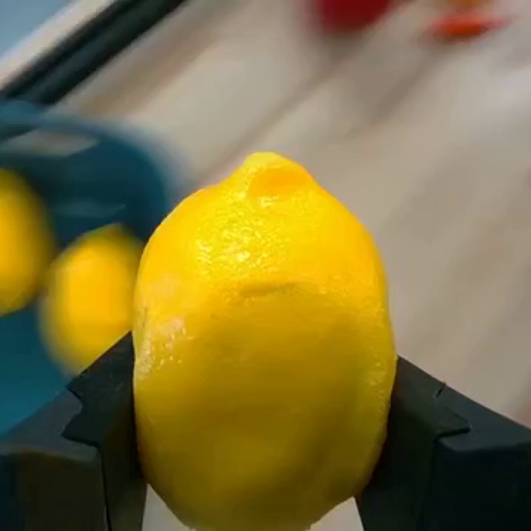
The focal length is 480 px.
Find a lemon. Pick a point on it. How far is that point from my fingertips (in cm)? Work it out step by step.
Where the fingertips would meet: at (243, 353), depth ≈ 11.0 cm
Lemon: at (266, 360), depth ≈ 7.0 cm
Forward = object depth - fingertip depth = 7.0 - 11.0 = -4.0 cm
Right of the fingertips ≈ 0.0 cm
Down from the fingertips ≈ -0.6 cm
Straight-line distance = √(forward² + right² + down²) = √((-4.0)² + 0.0² + (-0.6)²) = 4.0 cm
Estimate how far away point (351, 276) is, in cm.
7.4
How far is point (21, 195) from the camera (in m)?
0.234
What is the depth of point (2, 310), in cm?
23.6
